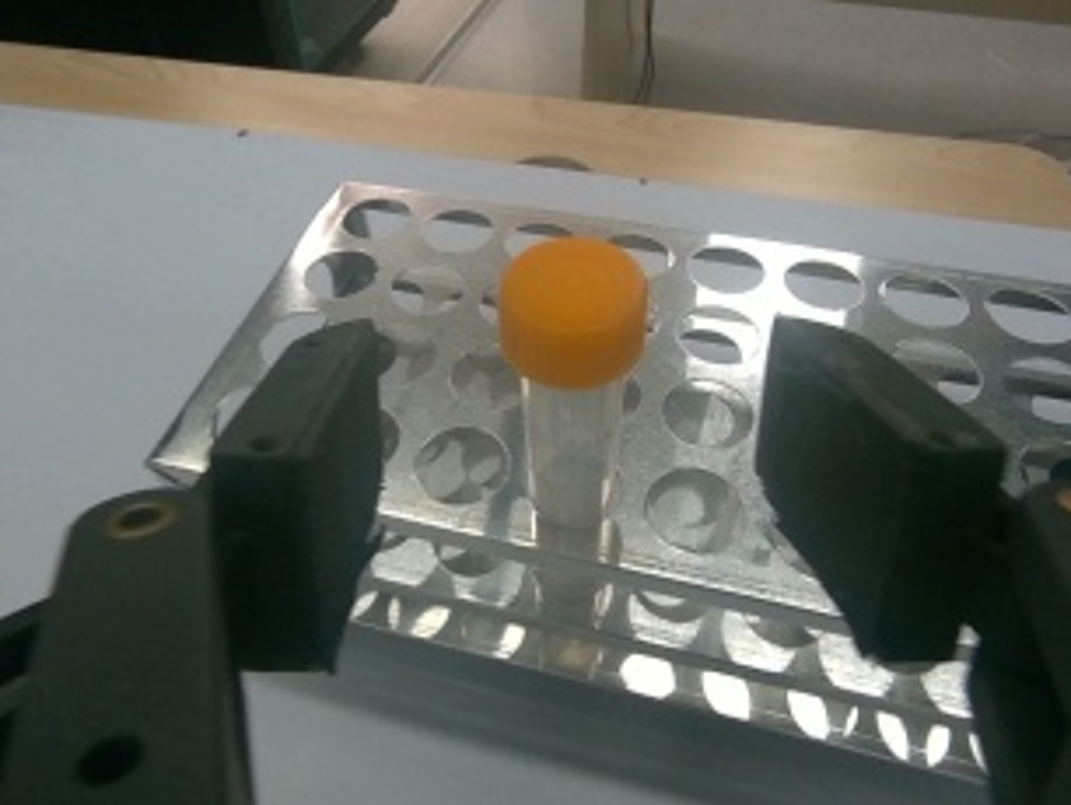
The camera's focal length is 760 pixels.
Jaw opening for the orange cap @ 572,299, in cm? 1.9 cm.
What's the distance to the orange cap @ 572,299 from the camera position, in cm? 10.2 cm.
